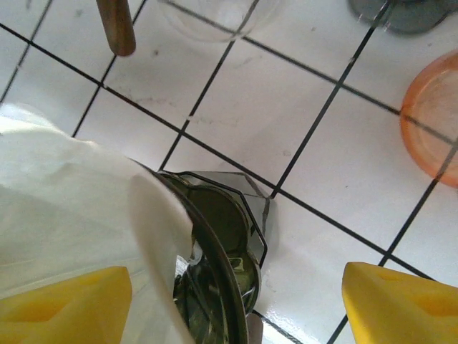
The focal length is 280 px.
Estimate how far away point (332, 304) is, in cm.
22.7
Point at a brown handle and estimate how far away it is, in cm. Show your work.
Position in the image: (117, 27)
Edge pixels: (104, 30), (132, 23)
Size in pixels = sqrt((132 - 104)^2 + (30 - 23)^2) = 29 px
Physical size: about 2.1 cm
Distance from the camera = focal length * physical size / size in pixels = 280 * 2.1 / 29 = 20.3 cm
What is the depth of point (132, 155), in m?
0.268
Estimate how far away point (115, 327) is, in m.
0.083
